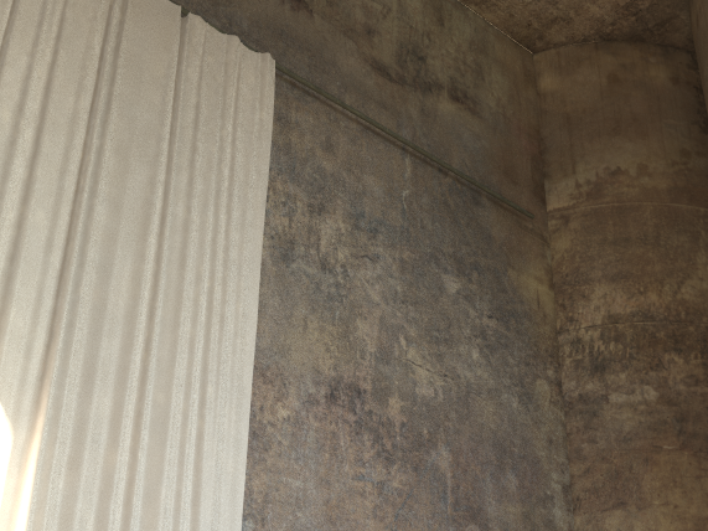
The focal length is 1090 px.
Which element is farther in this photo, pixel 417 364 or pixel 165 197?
pixel 417 364

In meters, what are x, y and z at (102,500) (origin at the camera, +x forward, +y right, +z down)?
(7.20, -1.66, 1.56)

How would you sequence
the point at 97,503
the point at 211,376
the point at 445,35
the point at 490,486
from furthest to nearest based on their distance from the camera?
1. the point at 445,35
2. the point at 490,486
3. the point at 211,376
4. the point at 97,503

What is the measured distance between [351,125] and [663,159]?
4.12m

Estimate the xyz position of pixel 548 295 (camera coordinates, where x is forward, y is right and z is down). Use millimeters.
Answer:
(11991, 2157, 337)

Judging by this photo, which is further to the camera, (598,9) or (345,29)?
(598,9)

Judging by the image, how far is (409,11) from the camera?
12.7 m

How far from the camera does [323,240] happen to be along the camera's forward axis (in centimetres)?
999

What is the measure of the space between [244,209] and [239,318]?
1.07 meters

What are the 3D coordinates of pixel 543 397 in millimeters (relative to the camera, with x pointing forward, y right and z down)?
(11113, 1962, 1364)

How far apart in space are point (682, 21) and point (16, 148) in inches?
349

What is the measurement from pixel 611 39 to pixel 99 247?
819 centimetres

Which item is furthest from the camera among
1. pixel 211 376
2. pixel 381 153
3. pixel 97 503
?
pixel 381 153

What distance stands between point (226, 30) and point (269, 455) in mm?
4167

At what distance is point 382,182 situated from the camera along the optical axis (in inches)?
431

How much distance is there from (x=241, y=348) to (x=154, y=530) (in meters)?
1.75

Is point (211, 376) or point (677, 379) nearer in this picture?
point (211, 376)

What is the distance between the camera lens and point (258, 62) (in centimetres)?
1025

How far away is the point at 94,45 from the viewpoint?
9022 mm

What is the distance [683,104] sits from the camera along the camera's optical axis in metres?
13.4

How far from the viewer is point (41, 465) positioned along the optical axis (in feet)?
23.2

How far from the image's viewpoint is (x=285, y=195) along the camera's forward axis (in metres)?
9.94

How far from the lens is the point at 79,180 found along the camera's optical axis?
27.2 ft
